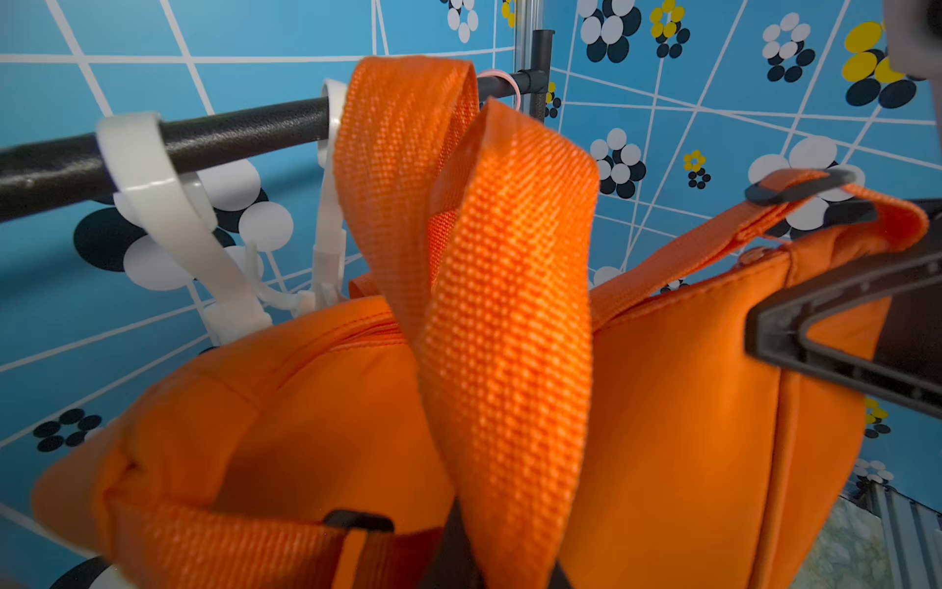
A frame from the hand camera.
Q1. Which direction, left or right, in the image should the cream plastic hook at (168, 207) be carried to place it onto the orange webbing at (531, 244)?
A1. right

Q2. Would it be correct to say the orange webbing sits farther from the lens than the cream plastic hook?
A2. no

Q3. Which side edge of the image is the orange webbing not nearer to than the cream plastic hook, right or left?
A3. left

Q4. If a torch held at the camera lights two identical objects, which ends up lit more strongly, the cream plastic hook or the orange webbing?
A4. the orange webbing

